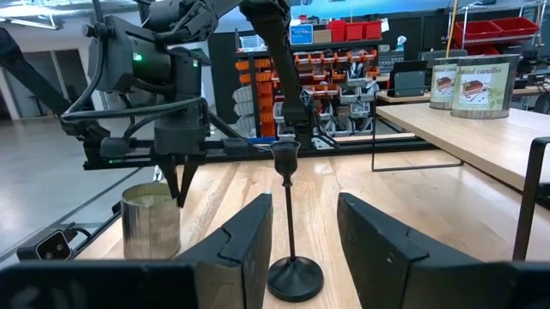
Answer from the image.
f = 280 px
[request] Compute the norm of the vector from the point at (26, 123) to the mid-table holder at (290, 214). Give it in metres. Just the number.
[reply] 6.92
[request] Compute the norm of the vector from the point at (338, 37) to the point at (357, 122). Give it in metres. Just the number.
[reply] 0.71
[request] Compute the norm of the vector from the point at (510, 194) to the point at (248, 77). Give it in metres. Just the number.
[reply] 2.59
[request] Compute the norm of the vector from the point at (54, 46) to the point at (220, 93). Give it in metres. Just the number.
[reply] 3.02
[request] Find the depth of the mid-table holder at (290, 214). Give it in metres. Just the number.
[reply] 0.30
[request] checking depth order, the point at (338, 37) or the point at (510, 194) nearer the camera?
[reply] point at (510, 194)
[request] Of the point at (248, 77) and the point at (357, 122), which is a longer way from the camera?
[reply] point at (248, 77)
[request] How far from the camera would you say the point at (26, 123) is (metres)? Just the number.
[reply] 5.24
